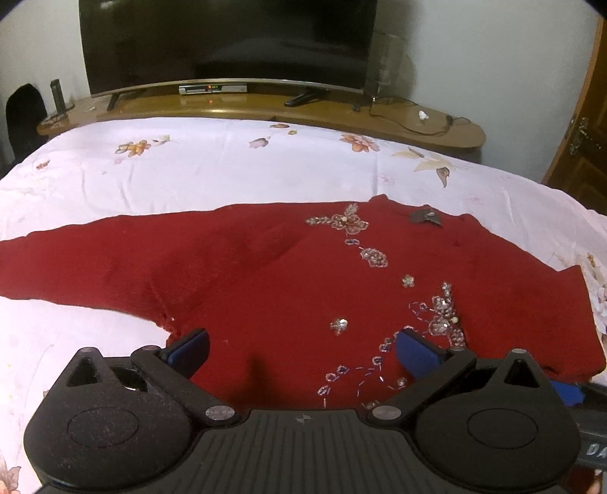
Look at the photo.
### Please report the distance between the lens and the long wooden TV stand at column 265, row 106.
772 mm

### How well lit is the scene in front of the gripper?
It is lit well enough to see the main objects clearly.

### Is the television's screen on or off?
Off

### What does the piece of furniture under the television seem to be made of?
It seems to be made of wood.

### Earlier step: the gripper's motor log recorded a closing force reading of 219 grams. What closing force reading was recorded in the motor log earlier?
219 grams

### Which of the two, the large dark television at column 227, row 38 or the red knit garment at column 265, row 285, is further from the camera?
the large dark television

